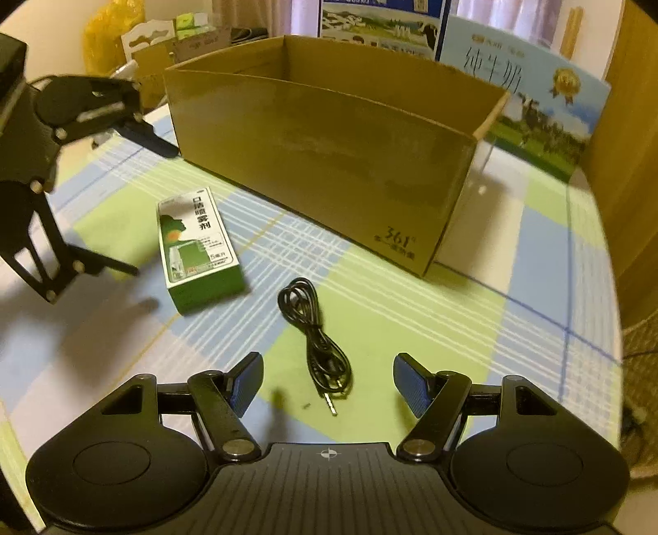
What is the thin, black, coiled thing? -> A cable with a metal plug
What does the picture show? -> A robot gripper faces a table holding an open cardboard box, a small green and white box and a coiled black cable, with another black gripper at the left.
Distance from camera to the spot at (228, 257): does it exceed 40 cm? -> no
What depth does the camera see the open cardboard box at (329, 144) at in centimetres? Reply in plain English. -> The camera sees the open cardboard box at (329, 144) at a depth of 21.0 cm.
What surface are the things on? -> They are on a table with a blue, green and white plaid cloth.
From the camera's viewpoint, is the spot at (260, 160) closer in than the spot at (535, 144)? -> yes
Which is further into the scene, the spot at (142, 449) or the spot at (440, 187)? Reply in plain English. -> Ranking the spot at (142, 449) and the spot at (440, 187) by depth, the farther comes out as the spot at (440, 187).
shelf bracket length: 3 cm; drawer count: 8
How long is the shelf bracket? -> 3 cm
